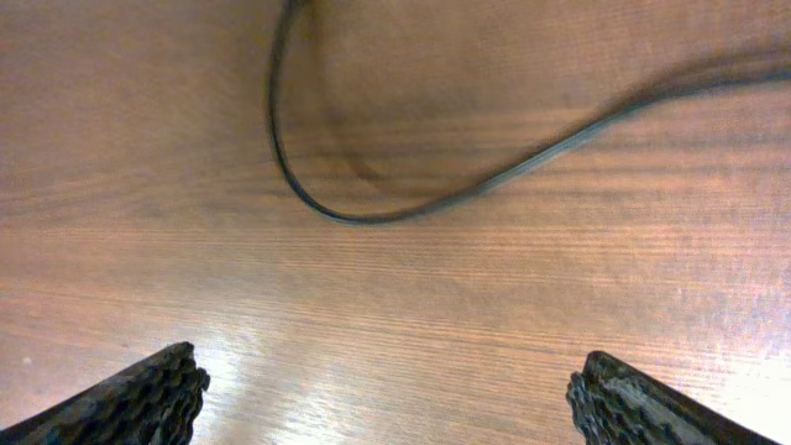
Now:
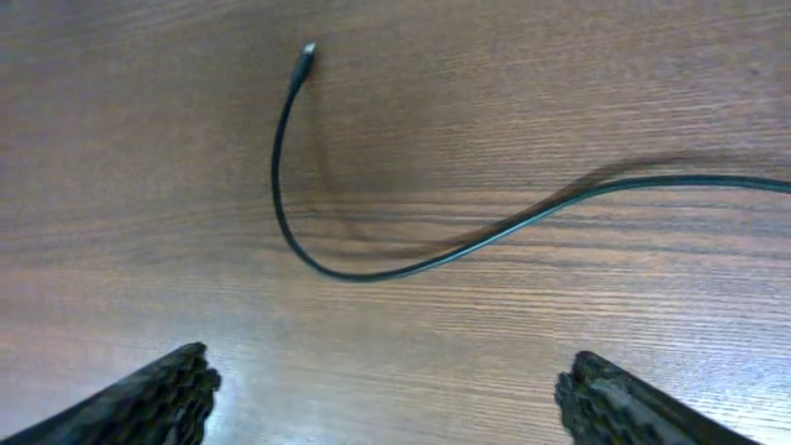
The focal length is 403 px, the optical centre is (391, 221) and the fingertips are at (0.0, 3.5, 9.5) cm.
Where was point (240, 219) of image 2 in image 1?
[240, 163]
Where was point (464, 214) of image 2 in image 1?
[486, 141]
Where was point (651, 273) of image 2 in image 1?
[722, 200]
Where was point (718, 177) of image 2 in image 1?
out of view
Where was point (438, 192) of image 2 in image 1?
[455, 117]
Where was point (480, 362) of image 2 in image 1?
[507, 312]
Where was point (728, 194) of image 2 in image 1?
out of view
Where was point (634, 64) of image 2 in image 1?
out of view
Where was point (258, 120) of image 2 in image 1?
[253, 50]
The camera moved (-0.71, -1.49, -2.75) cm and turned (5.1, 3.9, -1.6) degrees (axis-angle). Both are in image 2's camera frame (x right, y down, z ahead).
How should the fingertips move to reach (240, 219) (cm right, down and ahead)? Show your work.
Same point in image 1: (240, 163)
Lens distortion: small
With the camera's turn undone = (240, 163) rotated by (-5.1, -3.9, 1.6) degrees = (211, 193)
Shift in x = 211 − 240 = -29 px
Pixels from centre = 211 − 391 = -180 px
Depth = (focal length × move right − pixels from centre × move ahead) ÷ shift = (403 × (-0.71) − (-180) × (-2.75)) ÷ (-29) = (-286.13 − 495) ÷ (-29) = -781.13 ÷ (-29) = 26.9 cm
Right of the camera = (x − centre x) × depth ÷ focal length = (240 − 391) × 26.9 ÷ 403 = -10.1 cm
Down from the camera = (y − centre y) × depth ÷ focal length = (219 − 221) × 26.9 ÷ 403 = -0.1 cm
From the fingertips = (right, down, depth) − fingertips = (-10.1, -0.1, 26.9) − (0.0, 3.5, 9.5) = (-10.1, -3.6, 17.4) cm
Between the fingers? no
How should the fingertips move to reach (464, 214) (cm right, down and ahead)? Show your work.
Same point in image 1: (486, 141)
Lens distortion: small
With the camera's turn undone = (486, 141) rotated by (-5.1, -3.9, 1.6) degrees = (458, 181)
Shift in y = 181 − 214 = -33 px
Pixels from centre = 181 − 221 = -40 px
Depth = (focal length × move down − pixels from centre × move ahead) ÷ shift = (403 × (-1.49) − (-40) × (-2.75)) ÷ (-33) = (-600.47 − 110) ÷ (-33) = -710.47 ÷ (-33) = 21.5 cm
Right of the camera = (x − centre x) × depth ÷ focal length = (464 − 391) × 21.5 ÷ 403 = 3.9 cm
Down from the camera = (y − centre y) × depth ÷ focal length = (214 − 221) × 21.5 ÷ 403 = -0.4 cm
From the fingertips = (right, down, depth) − fingertips = (3.9, -0.4, 21.5) − (0.0, 3.5, 9.5) = (3.9, -3.9, 12.0) cm
Between the fingers? no
